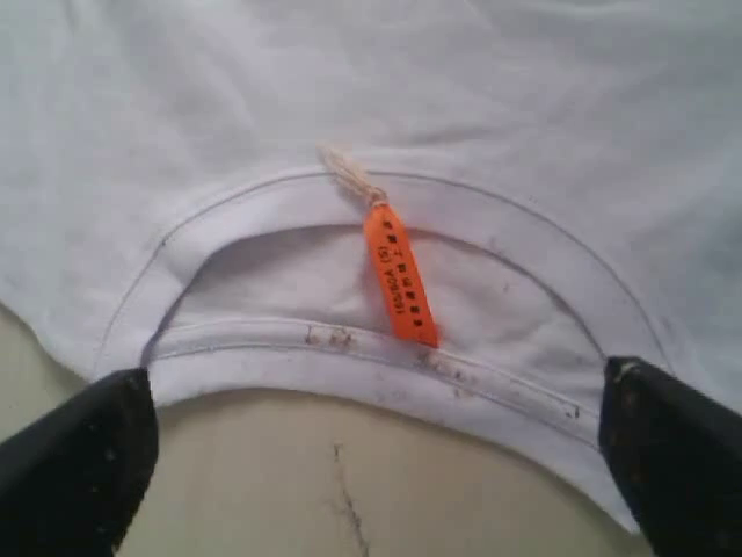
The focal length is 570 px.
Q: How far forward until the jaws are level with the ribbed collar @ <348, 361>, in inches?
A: I'd say 3.0 in.
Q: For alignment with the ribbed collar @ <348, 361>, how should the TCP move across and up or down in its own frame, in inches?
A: Shift 0.4 in left and 1.4 in down.
